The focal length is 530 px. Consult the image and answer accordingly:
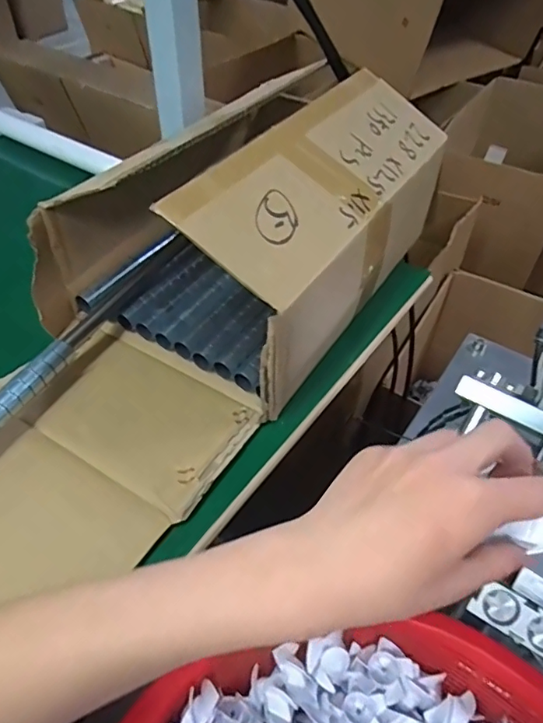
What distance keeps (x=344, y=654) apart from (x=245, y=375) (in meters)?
0.25

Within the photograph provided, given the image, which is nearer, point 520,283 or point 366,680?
point 366,680

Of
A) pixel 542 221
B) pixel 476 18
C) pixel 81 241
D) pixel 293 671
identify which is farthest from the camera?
pixel 476 18

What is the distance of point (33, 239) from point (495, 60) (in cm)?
179.2

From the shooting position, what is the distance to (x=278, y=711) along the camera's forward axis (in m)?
0.41

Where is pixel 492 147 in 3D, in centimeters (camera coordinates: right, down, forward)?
(71.3, -69.1, 171.5)

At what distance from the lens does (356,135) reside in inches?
20.55

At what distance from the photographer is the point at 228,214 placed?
0.41 m

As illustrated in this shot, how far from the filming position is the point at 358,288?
50.6 centimetres

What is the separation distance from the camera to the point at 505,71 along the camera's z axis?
69.08 inches

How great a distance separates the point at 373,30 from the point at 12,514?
1.50 metres

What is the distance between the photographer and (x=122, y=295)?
0.52 meters

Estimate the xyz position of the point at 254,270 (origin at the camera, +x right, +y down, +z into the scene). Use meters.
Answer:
(-0.012, -0.066, 0.390)

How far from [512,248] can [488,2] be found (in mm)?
790

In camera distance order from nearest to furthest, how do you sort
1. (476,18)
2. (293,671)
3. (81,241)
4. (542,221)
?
(293,671) < (81,241) < (542,221) < (476,18)

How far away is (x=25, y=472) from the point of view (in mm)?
413

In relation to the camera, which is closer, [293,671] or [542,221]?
[293,671]

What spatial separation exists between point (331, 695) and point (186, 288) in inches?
15.36

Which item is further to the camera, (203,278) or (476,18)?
(476,18)

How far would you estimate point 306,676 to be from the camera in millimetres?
426

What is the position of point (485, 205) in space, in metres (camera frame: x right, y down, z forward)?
(0.510, -0.372, 1.271)

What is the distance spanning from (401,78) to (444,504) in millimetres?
1446

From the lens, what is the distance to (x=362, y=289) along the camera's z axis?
1.699 feet
